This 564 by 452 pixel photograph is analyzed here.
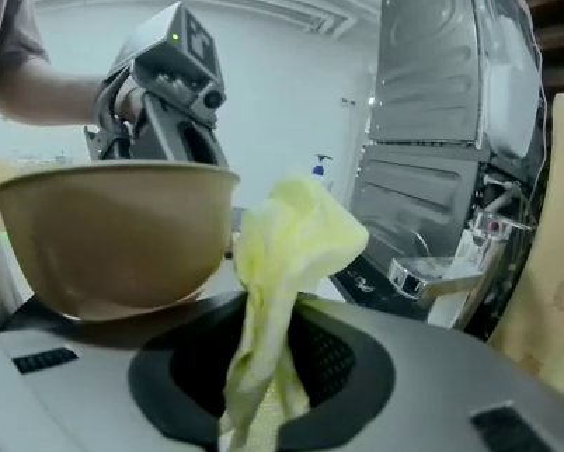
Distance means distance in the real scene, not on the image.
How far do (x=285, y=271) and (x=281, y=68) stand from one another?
93.04 inches

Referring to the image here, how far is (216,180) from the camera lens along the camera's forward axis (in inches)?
2.72

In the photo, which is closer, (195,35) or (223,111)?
(195,35)

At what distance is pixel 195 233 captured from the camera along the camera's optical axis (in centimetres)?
6.6

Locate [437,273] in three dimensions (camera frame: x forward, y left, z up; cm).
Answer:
(16.3, -13.1, -4.4)

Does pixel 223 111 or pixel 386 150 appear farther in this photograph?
pixel 223 111

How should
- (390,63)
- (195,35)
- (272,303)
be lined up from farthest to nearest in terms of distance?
1. (390,63)
2. (195,35)
3. (272,303)

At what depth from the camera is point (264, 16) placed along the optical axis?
1.549 m

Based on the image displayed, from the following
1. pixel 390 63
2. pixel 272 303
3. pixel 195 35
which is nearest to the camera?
pixel 272 303

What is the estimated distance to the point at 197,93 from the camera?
145mm

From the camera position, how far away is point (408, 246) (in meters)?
0.616

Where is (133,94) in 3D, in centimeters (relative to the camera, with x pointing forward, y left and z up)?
(11.2, 10.7, 9.1)

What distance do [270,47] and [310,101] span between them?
0.735 meters

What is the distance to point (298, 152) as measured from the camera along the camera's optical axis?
2171mm

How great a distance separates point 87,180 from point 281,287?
0.088m

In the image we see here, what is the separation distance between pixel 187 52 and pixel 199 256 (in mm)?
150

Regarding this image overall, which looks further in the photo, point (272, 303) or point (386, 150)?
point (386, 150)

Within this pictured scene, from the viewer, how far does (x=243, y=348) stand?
0.097 meters

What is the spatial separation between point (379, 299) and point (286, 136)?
205.7 centimetres

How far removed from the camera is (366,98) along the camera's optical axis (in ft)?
6.990

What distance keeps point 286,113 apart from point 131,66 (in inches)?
85.69

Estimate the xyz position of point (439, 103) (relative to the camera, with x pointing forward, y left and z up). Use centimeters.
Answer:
(47.3, -46.9, 33.2)

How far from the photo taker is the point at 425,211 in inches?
21.87
